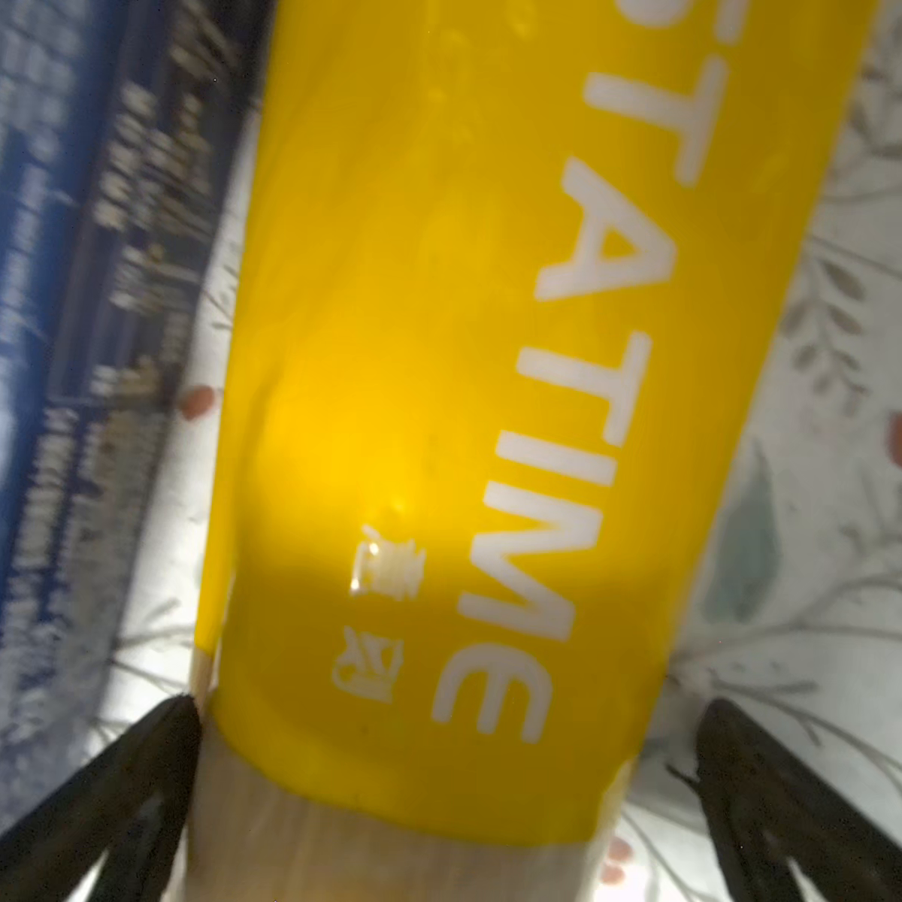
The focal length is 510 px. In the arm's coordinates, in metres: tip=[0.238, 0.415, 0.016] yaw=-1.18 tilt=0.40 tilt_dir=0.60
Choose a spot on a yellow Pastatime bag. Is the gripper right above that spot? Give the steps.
Yellow Pastatime bag: at (457, 350)
Spot straight below the gripper: (459, 718)
Offset right in the picture ≈ 0.003 m
Offset up in the picture ≈ 0.064 m
Picture right, in the arm's axes = (cos(yaw), sin(yaw)) = (cos(-1.18), sin(-1.18)) = (0.381, -0.925)
Picture up, in the arm's axes = (-sin(yaw), cos(yaw)) = (0.925, 0.381)
Move = offset right · picture right + offset up · picture up = 0.003 · (0.381, -0.925) + 0.064 · (0.925, 0.381) = (0.060, 0.022) m
New position = tip + move = (0.238, 0.415) + (0.060, 0.022) = (0.298, 0.437) m
Distance to move = √(0.060² + 0.022²) = 0.064 m
Lined up (within 0.02 m)? 0.064 ≥ 0.02, so no
